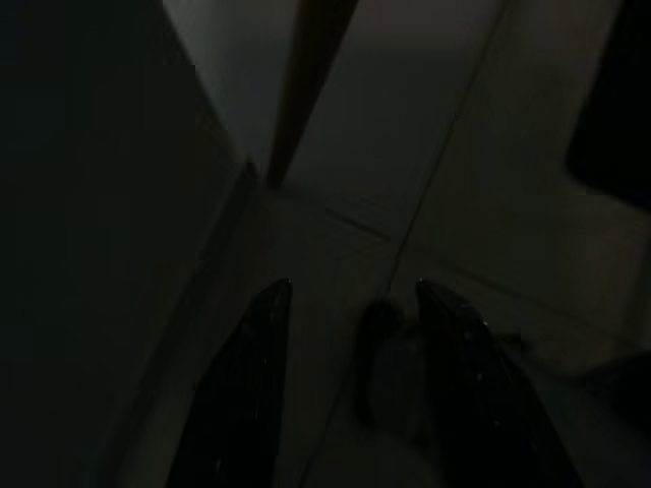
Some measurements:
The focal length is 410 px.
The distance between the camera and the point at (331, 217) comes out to 677 millimeters.
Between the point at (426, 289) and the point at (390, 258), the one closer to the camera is the point at (426, 289).
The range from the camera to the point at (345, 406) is 628 millimeters.
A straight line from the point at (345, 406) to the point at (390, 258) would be 242 millimeters long.
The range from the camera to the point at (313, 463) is 617 millimeters.
